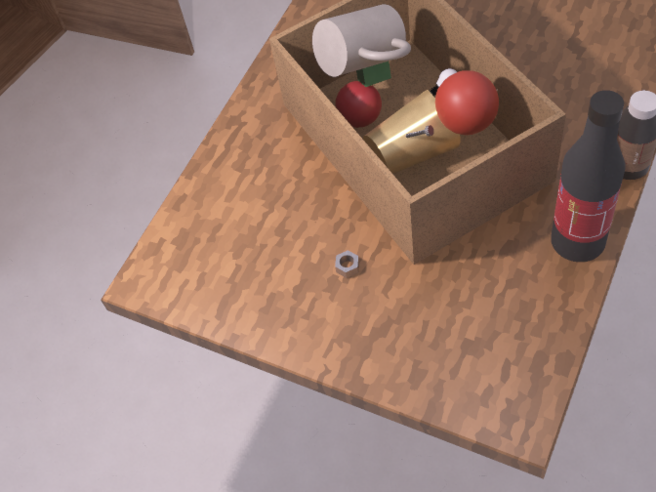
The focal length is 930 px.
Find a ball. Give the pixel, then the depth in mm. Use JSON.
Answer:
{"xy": [358, 103], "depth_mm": 1128}

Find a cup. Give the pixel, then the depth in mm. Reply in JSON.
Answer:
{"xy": [415, 146], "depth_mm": 1076}

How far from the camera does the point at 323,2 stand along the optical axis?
130.8 cm

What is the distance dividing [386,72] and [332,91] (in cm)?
10.4

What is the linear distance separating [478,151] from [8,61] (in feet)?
5.138

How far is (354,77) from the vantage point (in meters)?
1.220

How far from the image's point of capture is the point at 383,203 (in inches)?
41.04

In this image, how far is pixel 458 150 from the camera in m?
1.136

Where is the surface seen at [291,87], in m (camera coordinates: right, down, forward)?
(-0.045, -0.194, 1.135)

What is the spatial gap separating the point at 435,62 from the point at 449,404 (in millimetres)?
471

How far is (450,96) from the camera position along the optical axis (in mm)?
1017

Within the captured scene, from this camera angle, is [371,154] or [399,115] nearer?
[371,154]

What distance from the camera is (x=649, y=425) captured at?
1635 mm

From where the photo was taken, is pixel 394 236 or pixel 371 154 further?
pixel 394 236

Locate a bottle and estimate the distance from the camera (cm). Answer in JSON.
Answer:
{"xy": [639, 133], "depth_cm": 102.2}

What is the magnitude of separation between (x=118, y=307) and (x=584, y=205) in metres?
0.532

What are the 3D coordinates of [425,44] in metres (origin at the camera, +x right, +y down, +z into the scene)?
(0.126, -0.262, 1.209)

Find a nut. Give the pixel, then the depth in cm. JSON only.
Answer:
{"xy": [347, 258], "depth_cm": 106.5}

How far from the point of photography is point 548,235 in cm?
106.0

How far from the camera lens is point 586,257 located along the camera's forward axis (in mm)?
1028
